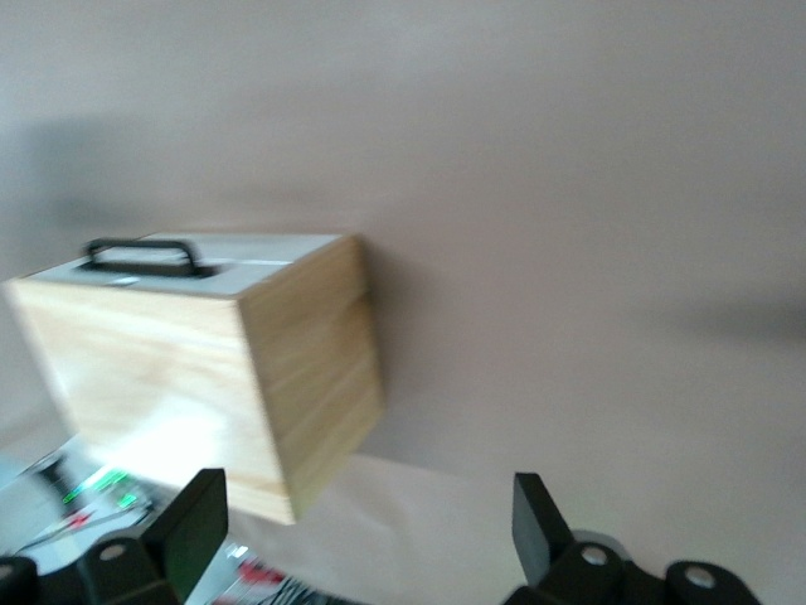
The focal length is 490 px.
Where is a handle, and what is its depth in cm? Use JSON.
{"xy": [189, 270], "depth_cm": 49.1}
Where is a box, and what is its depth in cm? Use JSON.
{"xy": [231, 358], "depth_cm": 44.4}
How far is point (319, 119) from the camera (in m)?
0.536
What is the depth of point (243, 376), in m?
0.447
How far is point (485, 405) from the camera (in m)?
0.598
